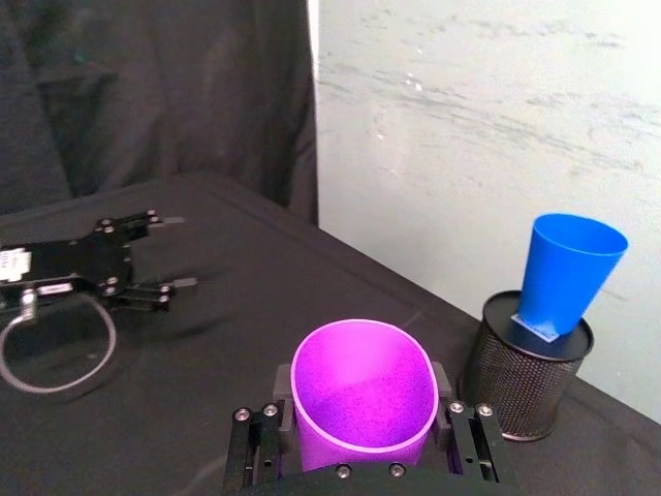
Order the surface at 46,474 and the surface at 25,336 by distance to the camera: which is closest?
the surface at 46,474
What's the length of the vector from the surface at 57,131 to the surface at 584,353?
0.784 meters
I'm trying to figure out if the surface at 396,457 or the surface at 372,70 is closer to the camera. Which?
the surface at 396,457
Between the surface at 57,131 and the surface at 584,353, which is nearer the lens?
the surface at 584,353
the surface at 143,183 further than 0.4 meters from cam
yep
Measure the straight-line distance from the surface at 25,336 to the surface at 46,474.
0.181 meters
